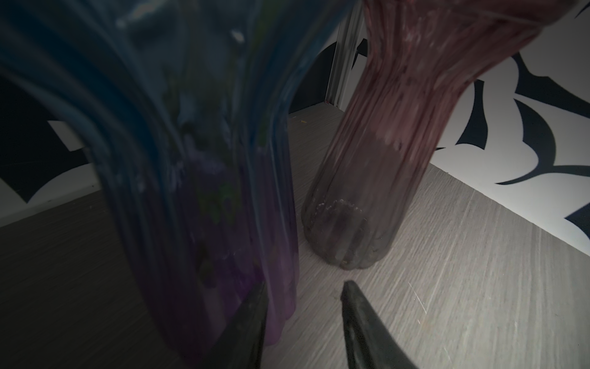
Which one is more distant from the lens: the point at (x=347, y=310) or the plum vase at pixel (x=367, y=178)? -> The plum vase at pixel (x=367, y=178), I'd say.
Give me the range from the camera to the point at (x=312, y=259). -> 22.2 cm, roughly.
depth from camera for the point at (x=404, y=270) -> Maybe 22.8 cm.
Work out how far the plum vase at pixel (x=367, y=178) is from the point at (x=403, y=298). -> roughly 13.1 cm
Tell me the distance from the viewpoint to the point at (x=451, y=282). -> Depth: 22.6 cm.
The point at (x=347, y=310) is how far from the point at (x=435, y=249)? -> 23.4 cm or so.
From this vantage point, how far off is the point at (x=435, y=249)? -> Roughly 25.3 cm.
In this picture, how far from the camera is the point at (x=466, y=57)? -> The depth is 9.8 cm.
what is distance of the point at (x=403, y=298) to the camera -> It's 20.7 cm away.
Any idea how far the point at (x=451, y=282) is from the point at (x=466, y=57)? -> 22.4 cm
